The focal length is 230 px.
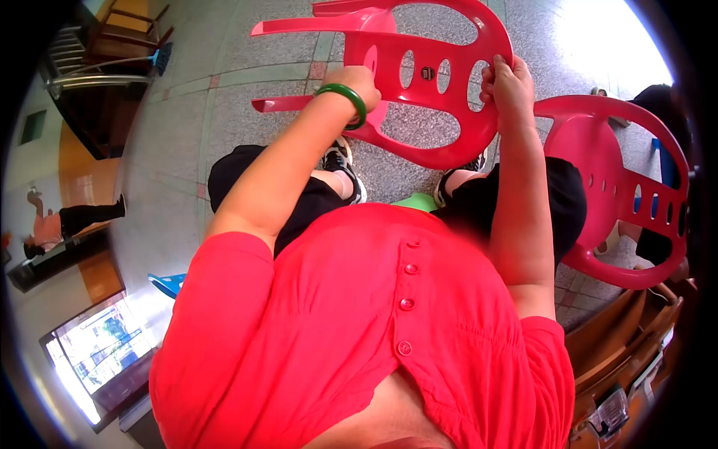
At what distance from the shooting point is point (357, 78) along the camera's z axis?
0.280 metres

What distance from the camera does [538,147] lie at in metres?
0.196

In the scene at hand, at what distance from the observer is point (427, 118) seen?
648 mm

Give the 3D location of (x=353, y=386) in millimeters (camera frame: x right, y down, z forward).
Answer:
(1, 114, 134)

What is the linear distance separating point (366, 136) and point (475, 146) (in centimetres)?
39.4

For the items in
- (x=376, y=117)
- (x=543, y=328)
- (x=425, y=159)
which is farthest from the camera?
(x=376, y=117)

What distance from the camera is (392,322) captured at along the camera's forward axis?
0.560 ft

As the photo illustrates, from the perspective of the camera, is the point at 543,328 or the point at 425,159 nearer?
the point at 543,328

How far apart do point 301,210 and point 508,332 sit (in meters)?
0.378

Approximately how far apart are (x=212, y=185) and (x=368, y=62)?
0.387 m

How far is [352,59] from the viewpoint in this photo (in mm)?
369

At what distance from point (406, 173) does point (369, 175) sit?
0.124 metres

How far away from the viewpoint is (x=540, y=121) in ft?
1.666

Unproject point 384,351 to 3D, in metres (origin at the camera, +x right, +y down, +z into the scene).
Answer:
(0.025, 0.096, 0.154)

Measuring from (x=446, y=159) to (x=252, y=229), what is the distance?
345 millimetres

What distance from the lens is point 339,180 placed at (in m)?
0.653

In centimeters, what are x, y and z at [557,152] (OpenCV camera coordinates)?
(43.2, -15.2, 31.7)

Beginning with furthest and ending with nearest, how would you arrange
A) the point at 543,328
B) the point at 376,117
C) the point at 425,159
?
the point at 376,117 → the point at 425,159 → the point at 543,328

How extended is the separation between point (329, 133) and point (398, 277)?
18.1 cm

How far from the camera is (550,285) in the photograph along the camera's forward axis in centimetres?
20.8

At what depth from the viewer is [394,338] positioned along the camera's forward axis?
0.159 meters

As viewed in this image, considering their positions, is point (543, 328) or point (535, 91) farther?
point (535, 91)
